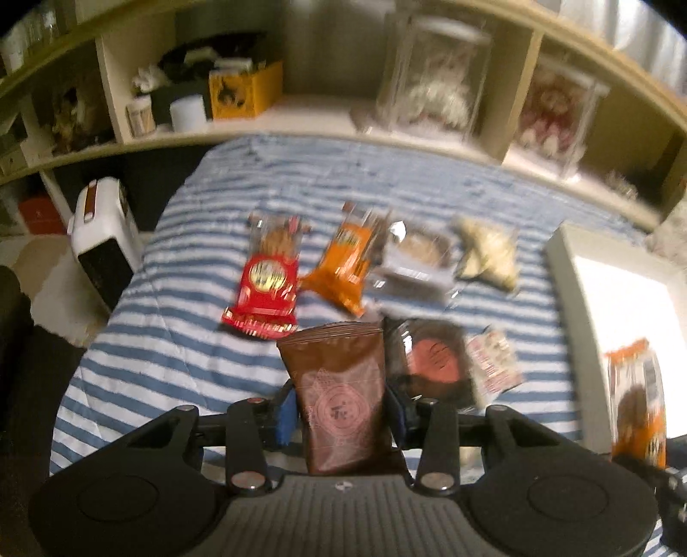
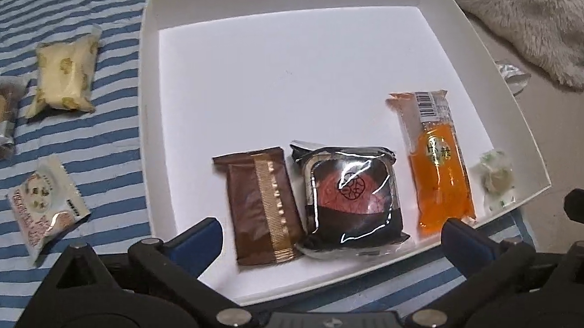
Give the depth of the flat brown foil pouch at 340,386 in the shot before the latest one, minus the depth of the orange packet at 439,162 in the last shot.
-138 mm

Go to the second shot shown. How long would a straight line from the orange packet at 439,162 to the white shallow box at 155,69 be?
261 mm

